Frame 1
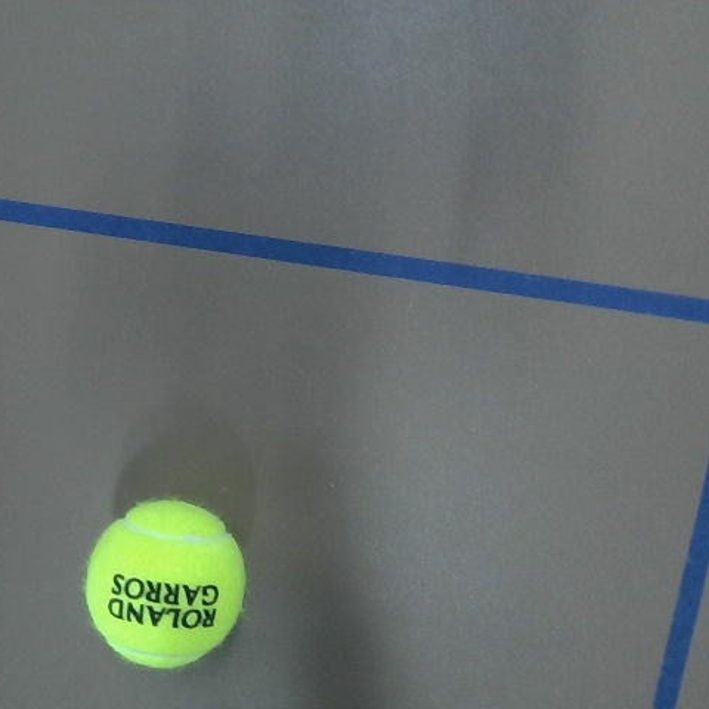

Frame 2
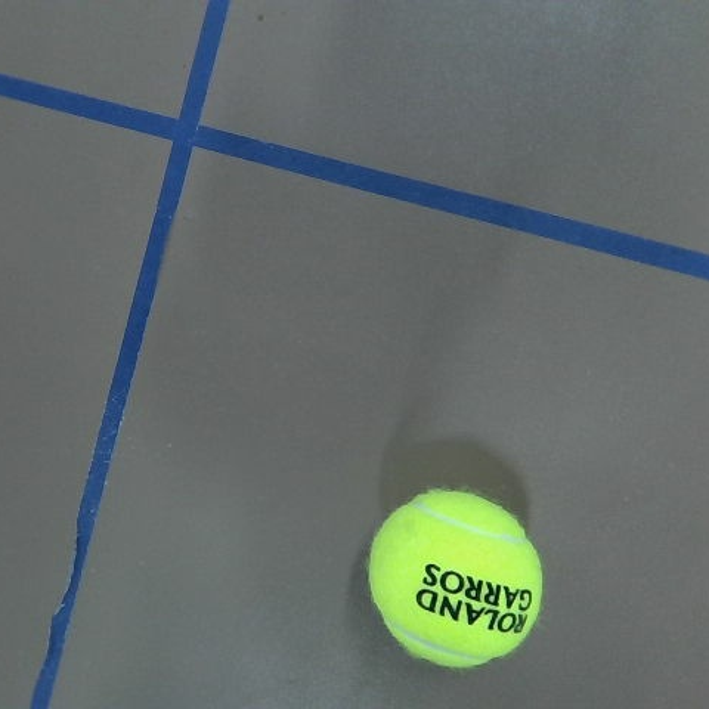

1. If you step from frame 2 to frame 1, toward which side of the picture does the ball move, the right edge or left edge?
Left edge.
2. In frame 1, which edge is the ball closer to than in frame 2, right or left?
Left.
